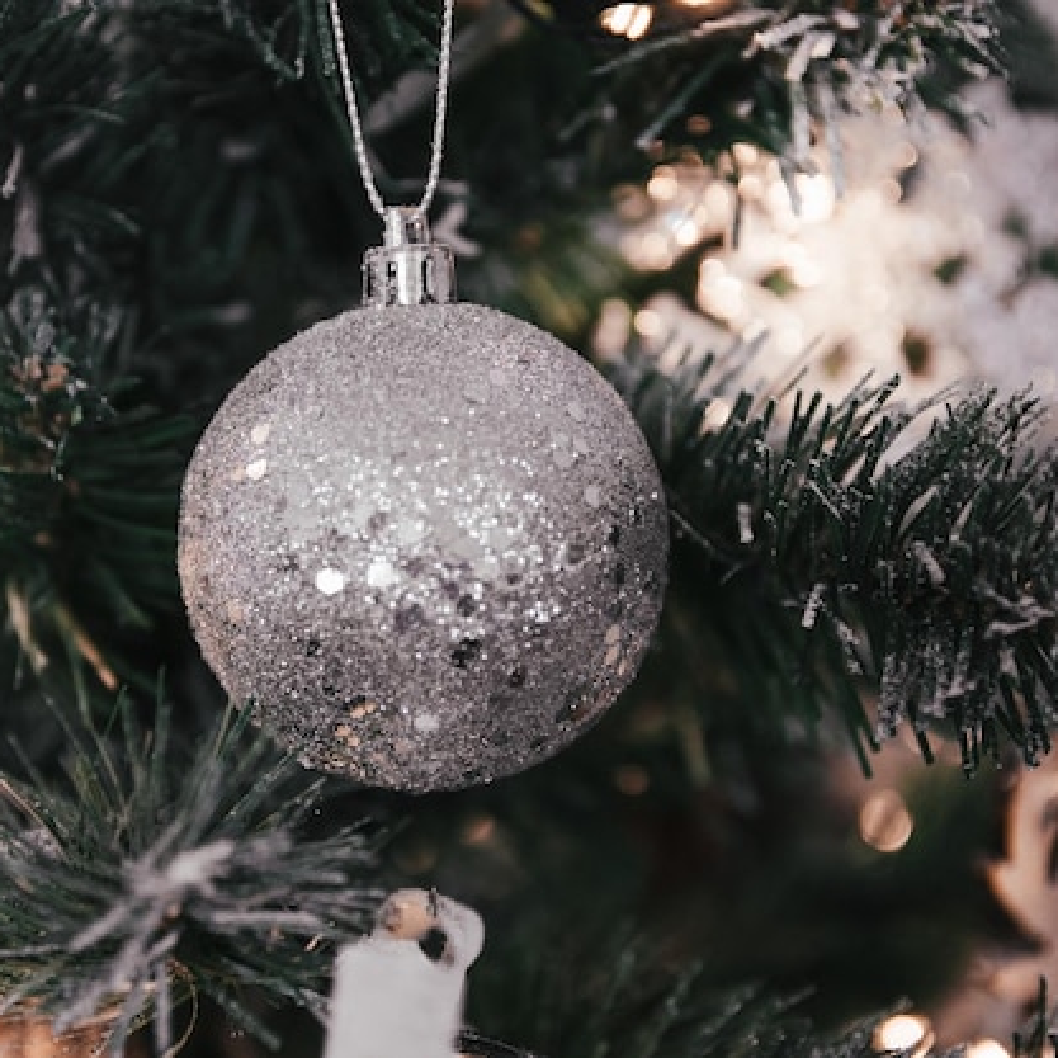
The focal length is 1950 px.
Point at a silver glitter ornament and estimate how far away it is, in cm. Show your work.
Position in the image: (424, 536)
Edge pixels: (394, 211), (445, 785)
Span in pixels = √((445 − 394)² + (785 − 211)²) = 576 px
Real span ≈ 6.9 cm
Depth = focal length × real span / span in pixels = 1950 × 6.9 / 576 = 23.4 cm
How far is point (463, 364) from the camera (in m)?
0.238
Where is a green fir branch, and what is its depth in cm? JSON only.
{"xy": [891, 559], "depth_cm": 24.1}
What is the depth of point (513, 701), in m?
0.236
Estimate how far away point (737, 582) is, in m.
0.275
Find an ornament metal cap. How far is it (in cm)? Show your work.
Position in the image: (407, 262)
Edge pixels: (399, 206), (414, 303)
Span in pixels = √((414 − 399)² + (303 − 206)²) = 98 px
Real span ≈ 1.3 cm
Depth = focal length × real span / span in pixels = 1950 × 1.3 / 98 = 25.9 cm
